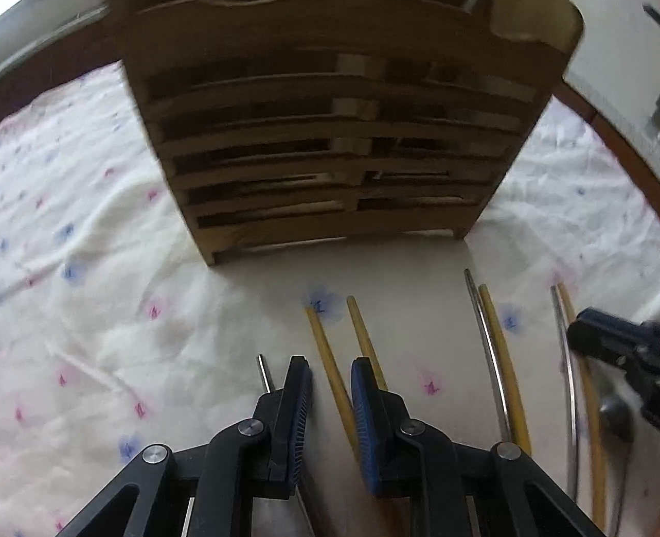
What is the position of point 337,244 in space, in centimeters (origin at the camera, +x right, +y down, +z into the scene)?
(0.4, -1.1, 15.4)

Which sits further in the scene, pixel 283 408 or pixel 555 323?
pixel 555 323

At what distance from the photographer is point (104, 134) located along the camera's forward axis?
7.81 inches

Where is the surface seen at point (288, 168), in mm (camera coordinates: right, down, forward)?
(-14, -35, 106)

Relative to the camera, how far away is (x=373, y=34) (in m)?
0.068

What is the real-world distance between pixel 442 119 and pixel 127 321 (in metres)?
0.156

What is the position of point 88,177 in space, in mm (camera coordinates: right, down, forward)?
(-173, -69, 172)

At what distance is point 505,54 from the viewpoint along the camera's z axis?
7.3 cm

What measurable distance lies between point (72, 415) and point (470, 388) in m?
0.183

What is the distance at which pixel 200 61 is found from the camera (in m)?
0.065

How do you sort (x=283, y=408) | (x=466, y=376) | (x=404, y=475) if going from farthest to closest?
(x=466, y=376)
(x=283, y=408)
(x=404, y=475)

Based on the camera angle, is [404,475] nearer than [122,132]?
Yes

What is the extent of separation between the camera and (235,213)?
0.400ft

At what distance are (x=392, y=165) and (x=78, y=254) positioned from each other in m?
0.171

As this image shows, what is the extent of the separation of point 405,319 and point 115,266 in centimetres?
14.7

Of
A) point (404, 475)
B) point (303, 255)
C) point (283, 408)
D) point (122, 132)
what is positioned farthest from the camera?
point (122, 132)

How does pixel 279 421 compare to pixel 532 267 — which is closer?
pixel 279 421

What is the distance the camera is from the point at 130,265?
0.139 metres

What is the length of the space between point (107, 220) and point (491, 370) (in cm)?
22.1

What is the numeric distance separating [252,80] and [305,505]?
0.466 ft

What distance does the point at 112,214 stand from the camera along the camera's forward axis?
0.507 feet

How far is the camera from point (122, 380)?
11.0cm

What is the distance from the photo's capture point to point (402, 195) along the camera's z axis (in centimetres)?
13.0
